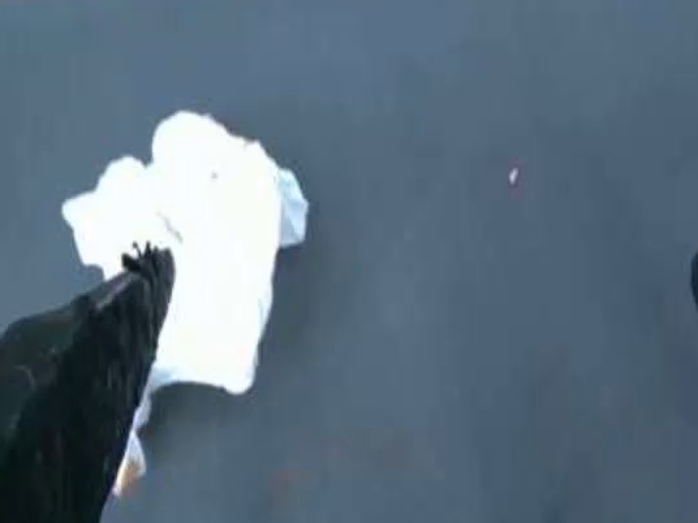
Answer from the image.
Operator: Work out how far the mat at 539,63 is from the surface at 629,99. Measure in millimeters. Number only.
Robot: 32
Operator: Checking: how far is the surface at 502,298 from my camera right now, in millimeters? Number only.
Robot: 176
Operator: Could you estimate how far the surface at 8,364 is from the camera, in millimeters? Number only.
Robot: 85
